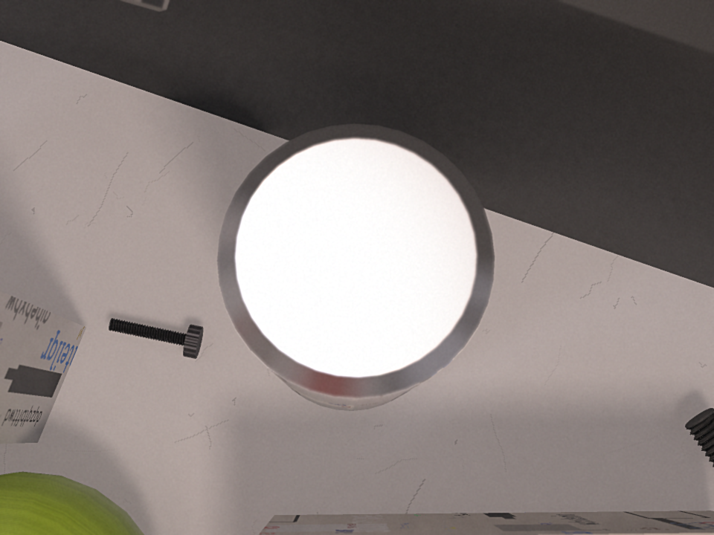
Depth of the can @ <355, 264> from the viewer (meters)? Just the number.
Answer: 0.228
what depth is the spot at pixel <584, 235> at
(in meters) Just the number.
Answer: 0.355
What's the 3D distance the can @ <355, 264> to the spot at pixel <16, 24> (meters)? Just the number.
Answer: 0.164
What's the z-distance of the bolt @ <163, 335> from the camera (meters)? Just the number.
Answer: 0.354
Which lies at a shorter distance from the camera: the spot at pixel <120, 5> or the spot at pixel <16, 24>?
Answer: spot at pixel <120, 5>
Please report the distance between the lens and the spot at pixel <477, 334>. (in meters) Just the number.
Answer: 0.361
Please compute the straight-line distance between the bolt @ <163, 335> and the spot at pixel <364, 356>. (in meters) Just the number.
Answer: 0.140
